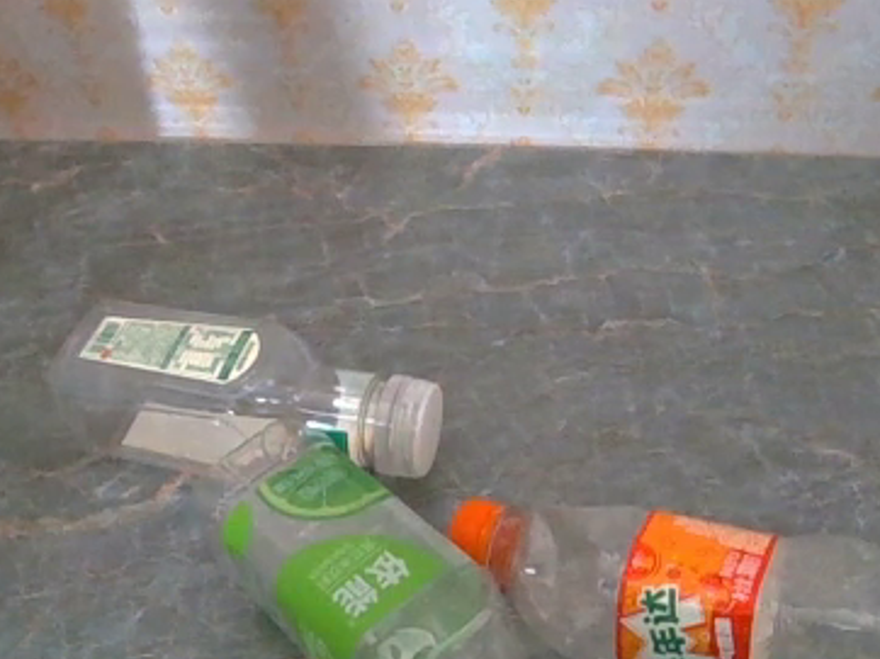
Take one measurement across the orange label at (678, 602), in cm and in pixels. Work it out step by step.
Actual span ~ 4.0 cm
Opposite edges: (620, 590), (753, 618)
Span in the image = sqrt((753 - 620)**2 + (618 - 590)**2) = 136 px
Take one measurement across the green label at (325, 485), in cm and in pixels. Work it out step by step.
Actual span ~ 3.2 cm
Opposite edges: (277, 510), (357, 470)
Span in the image = sqrt((357 - 277)**2 + (510 - 470)**2) = 89 px
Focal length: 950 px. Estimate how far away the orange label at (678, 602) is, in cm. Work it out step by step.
Distance = focal length * actual span / span in the image = 950 * 4.0 / 136 = 27.9 cm
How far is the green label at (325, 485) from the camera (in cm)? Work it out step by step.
Distance = focal length * actual span / span in the image = 950 * 3.2 / 89 = 34.2 cm
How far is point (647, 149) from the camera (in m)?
0.55
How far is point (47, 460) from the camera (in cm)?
44.3
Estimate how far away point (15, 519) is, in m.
0.42
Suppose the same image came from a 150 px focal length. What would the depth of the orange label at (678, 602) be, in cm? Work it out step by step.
Distance = focal length * actual span / span in the image = 150 * 4.0 / 136 = 4.4 cm
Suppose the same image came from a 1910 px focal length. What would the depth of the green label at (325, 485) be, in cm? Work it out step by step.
Distance = focal length * actual span / span in the image = 1910 * 3.2 / 89 = 68.7 cm
